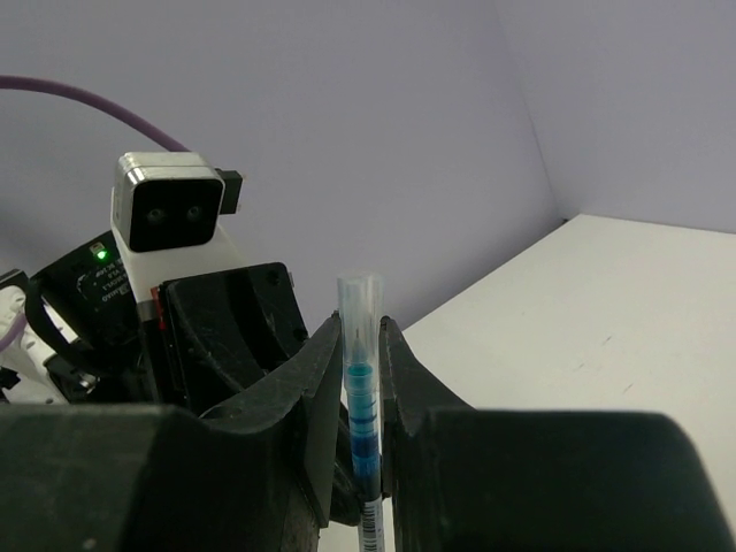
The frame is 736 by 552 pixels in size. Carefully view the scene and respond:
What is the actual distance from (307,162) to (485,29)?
0.397 m

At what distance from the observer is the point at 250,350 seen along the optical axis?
20.3 cm

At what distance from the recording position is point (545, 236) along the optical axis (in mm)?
932

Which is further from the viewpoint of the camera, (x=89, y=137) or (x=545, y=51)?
(x=545, y=51)

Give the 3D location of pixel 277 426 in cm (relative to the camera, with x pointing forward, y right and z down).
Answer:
(6.3, -1.4, 2.1)

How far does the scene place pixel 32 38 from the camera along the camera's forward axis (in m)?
0.545

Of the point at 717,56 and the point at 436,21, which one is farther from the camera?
the point at 436,21

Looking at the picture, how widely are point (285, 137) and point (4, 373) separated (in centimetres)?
45.5

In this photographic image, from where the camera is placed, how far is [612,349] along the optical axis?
0.545 m

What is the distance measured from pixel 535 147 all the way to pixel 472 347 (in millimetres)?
442

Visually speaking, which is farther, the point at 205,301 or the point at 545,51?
the point at 545,51

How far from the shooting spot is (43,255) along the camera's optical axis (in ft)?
1.941

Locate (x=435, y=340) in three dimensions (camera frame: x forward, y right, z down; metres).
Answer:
(0.728, 0.092, 0.110)

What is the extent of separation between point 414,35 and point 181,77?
37.1cm

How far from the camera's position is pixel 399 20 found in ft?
2.359

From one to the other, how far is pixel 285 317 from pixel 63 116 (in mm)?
546

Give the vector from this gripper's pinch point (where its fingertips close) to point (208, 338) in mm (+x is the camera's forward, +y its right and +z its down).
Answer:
(43, -66, 9)

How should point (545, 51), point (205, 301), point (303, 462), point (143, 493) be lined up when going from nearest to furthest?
point (143, 493) < point (303, 462) < point (205, 301) < point (545, 51)

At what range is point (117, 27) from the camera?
0.575 m

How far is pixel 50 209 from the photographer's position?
58.4cm

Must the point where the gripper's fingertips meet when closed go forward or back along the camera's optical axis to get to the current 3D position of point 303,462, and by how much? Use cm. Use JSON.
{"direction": "back", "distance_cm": 7.8}

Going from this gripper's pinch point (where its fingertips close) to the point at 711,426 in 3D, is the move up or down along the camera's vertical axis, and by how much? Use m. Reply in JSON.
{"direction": "down", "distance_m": 0.122}

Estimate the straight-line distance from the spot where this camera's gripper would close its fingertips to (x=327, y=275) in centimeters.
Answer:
62.0

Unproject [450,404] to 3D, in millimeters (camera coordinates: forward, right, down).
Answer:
(80, 13, 23)

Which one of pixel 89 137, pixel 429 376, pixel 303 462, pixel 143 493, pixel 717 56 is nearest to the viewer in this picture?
pixel 143 493

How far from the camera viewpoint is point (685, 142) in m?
0.614

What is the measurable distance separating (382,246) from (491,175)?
255 mm
